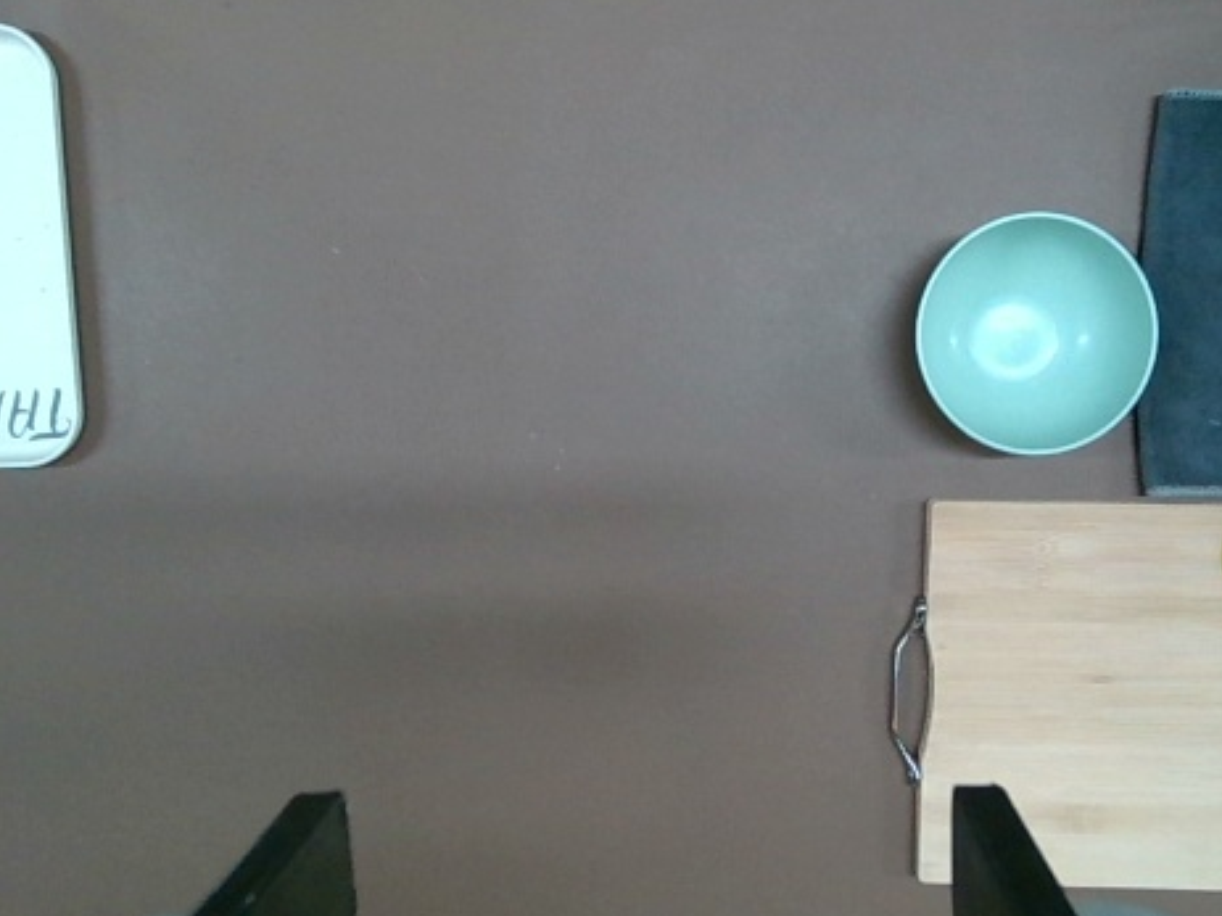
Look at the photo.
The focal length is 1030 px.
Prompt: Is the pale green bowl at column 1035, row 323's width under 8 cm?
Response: No.

